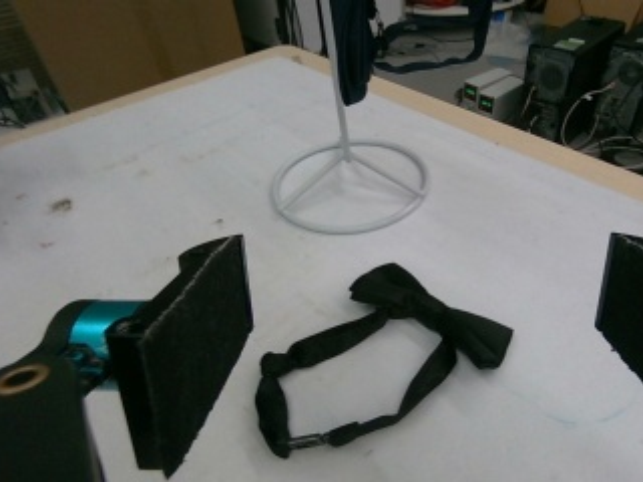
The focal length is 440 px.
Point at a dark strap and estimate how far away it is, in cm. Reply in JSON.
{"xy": [388, 288], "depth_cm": 26.7}
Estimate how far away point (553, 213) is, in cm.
33.5
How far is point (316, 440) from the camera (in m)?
0.21
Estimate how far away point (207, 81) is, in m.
0.59
